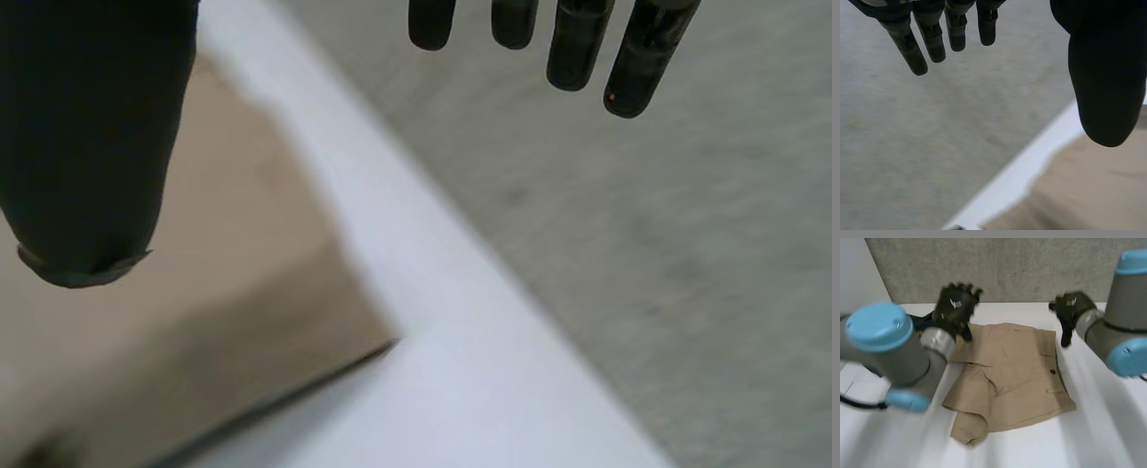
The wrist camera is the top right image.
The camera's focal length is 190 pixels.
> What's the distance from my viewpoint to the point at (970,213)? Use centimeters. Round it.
approx. 55 cm
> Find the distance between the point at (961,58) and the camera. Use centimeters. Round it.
approx. 64 cm
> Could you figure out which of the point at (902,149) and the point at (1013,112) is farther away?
the point at (1013,112)
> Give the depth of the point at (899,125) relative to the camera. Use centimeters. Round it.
approx. 56 cm
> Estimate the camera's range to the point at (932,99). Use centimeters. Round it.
approx. 60 cm
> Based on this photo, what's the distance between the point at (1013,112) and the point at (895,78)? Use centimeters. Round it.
approx. 40 cm
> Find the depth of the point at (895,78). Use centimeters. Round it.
approx. 57 cm
